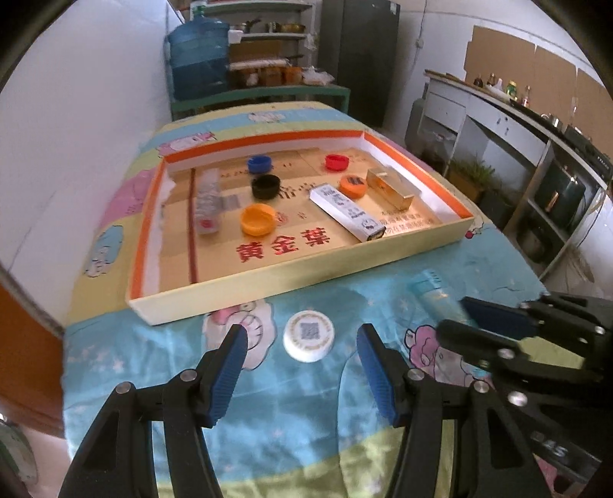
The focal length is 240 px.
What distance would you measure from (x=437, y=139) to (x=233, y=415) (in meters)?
1.709

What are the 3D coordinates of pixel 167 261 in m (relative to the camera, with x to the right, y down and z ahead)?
(-0.113, -0.005, 0.172)

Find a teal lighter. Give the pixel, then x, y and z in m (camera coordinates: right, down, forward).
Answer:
(431,293), at (0.079, 0.016, 0.130)

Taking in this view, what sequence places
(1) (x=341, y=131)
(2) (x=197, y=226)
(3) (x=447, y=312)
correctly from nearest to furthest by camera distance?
(3) (x=447, y=312) → (2) (x=197, y=226) → (1) (x=341, y=131)

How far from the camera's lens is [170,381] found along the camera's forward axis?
67 millimetres

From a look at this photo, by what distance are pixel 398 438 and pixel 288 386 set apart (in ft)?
0.238

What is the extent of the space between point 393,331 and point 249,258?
11.8 centimetres

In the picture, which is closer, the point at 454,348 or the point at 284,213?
the point at 454,348

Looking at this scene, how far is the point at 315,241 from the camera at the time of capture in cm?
19.3

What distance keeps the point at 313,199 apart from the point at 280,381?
16.6 cm

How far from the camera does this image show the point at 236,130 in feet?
1.279

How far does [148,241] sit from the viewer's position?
6.43 inches

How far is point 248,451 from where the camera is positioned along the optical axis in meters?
0.095

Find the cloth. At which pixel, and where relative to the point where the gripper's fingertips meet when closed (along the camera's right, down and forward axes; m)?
[307,421], offset (0.002, 0.049, -0.022)

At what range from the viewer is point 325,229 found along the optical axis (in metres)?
0.204

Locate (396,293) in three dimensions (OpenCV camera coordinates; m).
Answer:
(0.068, 0.019, 0.163)

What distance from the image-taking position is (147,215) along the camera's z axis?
171 millimetres

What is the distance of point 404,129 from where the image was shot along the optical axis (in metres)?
1.855

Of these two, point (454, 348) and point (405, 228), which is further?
point (405, 228)

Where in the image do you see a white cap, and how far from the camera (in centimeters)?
(308, 341), 12.9 centimeters
